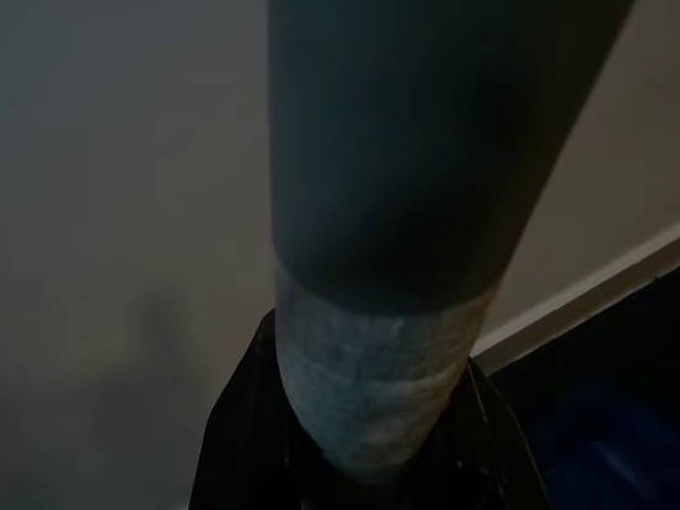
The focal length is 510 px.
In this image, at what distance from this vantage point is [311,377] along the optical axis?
0.199 feet

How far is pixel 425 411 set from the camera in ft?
0.21

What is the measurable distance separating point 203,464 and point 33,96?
23.3cm

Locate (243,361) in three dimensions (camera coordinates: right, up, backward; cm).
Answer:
(-1.4, -1.6, -7.5)

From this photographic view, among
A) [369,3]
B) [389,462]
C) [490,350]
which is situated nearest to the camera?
[369,3]

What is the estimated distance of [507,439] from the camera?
2.57 inches

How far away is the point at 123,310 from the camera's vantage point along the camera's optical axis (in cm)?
34.0

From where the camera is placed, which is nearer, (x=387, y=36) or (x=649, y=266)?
(x=387, y=36)

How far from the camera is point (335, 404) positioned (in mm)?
61

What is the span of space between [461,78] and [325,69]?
0.50 inches

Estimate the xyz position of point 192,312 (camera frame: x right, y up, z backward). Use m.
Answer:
(-0.108, -0.042, -0.367)

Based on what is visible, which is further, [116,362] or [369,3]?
[116,362]

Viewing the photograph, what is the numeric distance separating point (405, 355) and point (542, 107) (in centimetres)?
2.9

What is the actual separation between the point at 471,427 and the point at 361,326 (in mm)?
23

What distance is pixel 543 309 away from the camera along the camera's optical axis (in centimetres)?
62.3

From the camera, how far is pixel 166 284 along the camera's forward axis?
1.115 ft

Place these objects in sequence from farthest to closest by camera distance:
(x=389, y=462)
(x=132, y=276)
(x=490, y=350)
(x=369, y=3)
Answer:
(x=490, y=350) > (x=132, y=276) > (x=389, y=462) > (x=369, y=3)

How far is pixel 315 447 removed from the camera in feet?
0.22

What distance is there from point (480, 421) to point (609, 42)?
0.05 metres

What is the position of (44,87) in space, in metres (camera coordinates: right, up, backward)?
(-0.138, 0.078, -0.231)

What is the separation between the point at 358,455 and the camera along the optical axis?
2.57 inches

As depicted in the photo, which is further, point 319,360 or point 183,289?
point 183,289

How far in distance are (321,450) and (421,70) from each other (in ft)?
0.16
